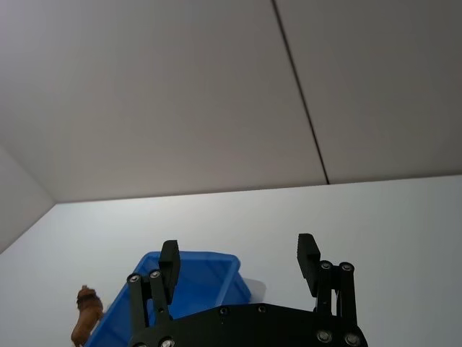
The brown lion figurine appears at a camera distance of 45.5 cm.
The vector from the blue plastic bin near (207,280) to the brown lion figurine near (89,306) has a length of 19.9 cm.
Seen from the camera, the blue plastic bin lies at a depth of 43.8 cm.
